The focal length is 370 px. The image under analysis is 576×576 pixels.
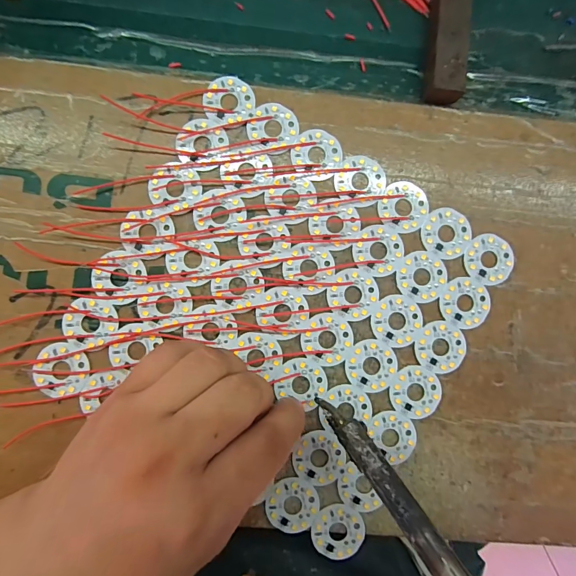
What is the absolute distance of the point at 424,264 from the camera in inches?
8.86

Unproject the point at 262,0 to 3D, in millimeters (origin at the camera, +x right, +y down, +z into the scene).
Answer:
(-16, -180, 221)

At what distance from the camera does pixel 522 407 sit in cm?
23.2

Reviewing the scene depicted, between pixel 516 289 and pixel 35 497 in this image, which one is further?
pixel 516 289

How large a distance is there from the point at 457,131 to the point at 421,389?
0.159 m

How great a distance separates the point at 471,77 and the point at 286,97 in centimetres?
12.0

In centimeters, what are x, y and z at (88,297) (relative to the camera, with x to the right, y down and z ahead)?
(-11.5, 0.5, 20.7)

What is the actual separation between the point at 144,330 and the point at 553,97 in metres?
0.294

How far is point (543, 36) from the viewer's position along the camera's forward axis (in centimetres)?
23.8

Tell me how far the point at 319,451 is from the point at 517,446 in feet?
0.396

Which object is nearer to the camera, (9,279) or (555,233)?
(9,279)

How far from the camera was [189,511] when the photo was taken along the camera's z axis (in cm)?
13.1

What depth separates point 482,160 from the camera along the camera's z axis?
0.753 ft

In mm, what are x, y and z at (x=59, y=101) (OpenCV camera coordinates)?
(-136, -111, 207)

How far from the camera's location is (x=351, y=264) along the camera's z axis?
0.725 feet

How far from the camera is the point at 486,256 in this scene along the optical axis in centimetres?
22.9

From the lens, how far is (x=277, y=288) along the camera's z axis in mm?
216

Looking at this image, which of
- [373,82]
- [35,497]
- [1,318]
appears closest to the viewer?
[35,497]

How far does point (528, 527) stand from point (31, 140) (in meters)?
0.375

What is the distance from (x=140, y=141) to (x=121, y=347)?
122 mm

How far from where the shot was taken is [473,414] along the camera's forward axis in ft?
0.752

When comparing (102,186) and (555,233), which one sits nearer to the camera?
(102,186)

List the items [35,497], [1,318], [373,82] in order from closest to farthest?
[35,497] < [1,318] < [373,82]
